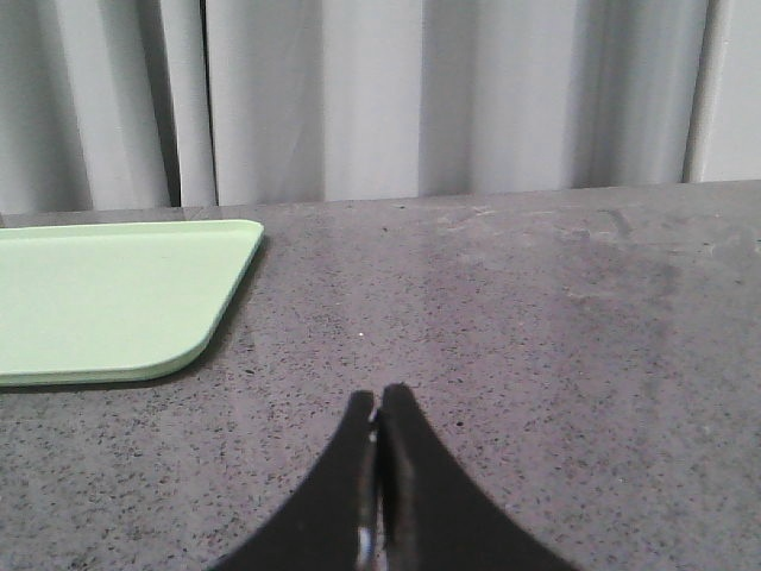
Fingertips to the tray at (107, 302), what's the distance?
A) 36.4 cm
B) 51.6 cm
A)
